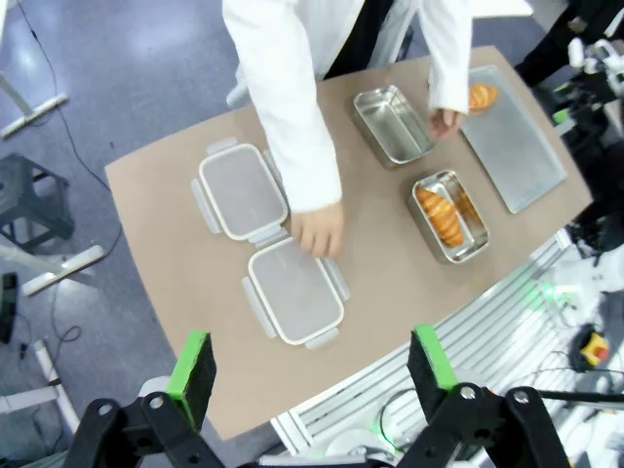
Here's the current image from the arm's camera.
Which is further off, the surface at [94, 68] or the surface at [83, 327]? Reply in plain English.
Probably the surface at [94, 68].

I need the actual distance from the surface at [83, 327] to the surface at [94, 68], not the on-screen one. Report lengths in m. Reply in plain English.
Best guess: 1.47 m.

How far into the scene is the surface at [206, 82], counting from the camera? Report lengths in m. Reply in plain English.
I'd estimate 1.73 m.

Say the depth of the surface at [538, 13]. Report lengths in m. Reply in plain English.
The depth is 2.48 m.

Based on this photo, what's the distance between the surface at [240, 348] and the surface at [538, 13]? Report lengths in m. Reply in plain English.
approx 3.92 m

